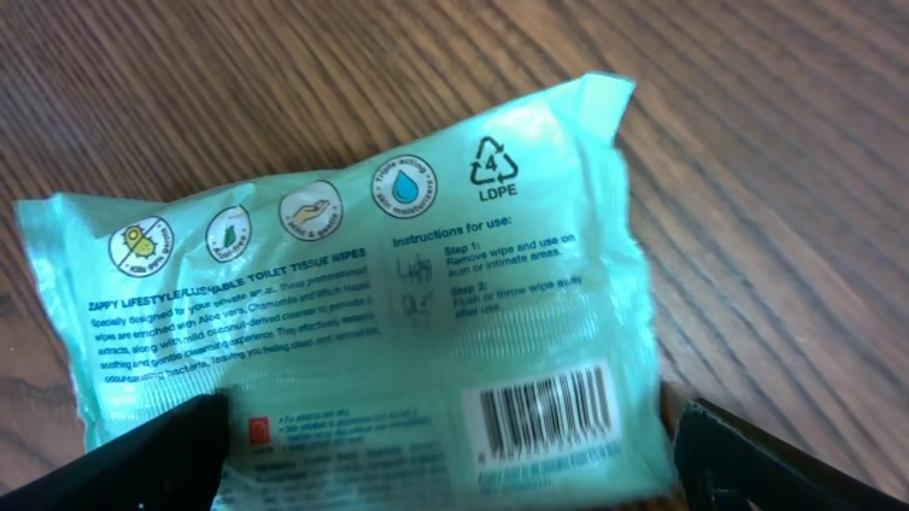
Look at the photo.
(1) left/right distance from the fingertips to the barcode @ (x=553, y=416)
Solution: 2.2 centimetres right
